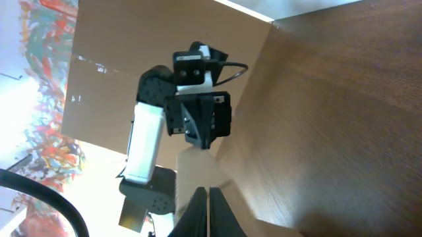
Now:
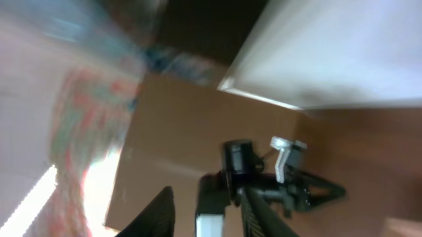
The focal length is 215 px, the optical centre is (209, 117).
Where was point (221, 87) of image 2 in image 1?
out of view
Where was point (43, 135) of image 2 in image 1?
[17, 39]
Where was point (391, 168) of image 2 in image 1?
[324, 83]
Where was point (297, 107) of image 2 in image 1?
[271, 19]
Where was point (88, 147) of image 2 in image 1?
[67, 56]
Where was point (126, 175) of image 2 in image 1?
[79, 80]
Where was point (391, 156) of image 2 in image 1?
[328, 69]
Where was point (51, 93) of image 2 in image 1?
out of view
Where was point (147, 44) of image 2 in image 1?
out of view
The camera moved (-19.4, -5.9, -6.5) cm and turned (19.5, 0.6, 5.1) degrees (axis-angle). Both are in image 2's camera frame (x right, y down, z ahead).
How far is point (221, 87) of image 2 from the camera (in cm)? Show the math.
Match in image 1: out of view, so can't triangulate
Depth: about 99.5 cm
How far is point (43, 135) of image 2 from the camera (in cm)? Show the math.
Match in image 1: (17, 39)
Lens distortion: small
Corrected for the turn = (17, 39) rotated by (-19.5, -0.6, -5.1) degrees = (20, 131)
Disparity in x = 20 - 43 = -23 px
Pixels from centre = 20 - 209 = -189 px
Depth = (focal length * move right - pixels from centre * move ahead) / disparity = (215 * (-19.4) - (-189) * (-6.5)) / (-23) = (-4171 - 1228.5) / (-23) = -5399.5 / (-23) = 234.8 cm
